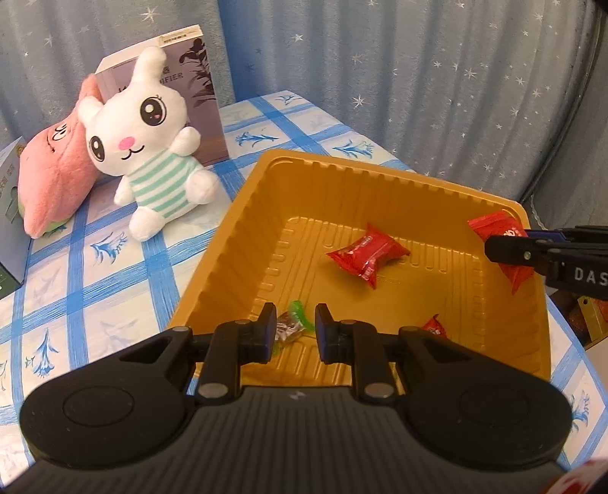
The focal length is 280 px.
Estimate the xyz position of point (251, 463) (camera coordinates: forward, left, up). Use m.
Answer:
(0.039, 0.008, -0.040)

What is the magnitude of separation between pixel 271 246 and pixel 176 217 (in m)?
0.119

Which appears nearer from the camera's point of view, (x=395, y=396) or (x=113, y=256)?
(x=395, y=396)

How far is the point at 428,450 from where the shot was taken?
1.54 inches

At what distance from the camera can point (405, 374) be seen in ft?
0.261

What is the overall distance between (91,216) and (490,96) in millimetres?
1055

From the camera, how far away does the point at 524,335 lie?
0.164 m

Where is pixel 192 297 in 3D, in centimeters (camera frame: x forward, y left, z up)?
(17.8, 6.9, -3.8)

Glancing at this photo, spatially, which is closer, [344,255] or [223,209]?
[344,255]

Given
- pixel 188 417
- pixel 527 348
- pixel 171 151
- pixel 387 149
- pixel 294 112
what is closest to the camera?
pixel 188 417

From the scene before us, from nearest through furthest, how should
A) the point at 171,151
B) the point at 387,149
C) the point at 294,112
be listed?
the point at 171,151 < the point at 294,112 < the point at 387,149

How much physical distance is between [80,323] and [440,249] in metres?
0.392

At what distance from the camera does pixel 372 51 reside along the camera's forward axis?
496mm

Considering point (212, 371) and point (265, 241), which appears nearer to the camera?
point (212, 371)

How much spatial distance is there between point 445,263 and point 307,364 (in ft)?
0.556

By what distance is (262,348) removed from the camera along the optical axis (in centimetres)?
9.3

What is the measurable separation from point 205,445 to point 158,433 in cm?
1.1

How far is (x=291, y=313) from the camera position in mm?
223

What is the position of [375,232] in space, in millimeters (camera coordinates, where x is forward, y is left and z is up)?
(249, -71, 7)

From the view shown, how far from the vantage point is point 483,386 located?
53mm

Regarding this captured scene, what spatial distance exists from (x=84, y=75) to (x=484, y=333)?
0.765m

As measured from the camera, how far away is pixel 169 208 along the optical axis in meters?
0.283

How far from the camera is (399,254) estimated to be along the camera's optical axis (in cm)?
25.0
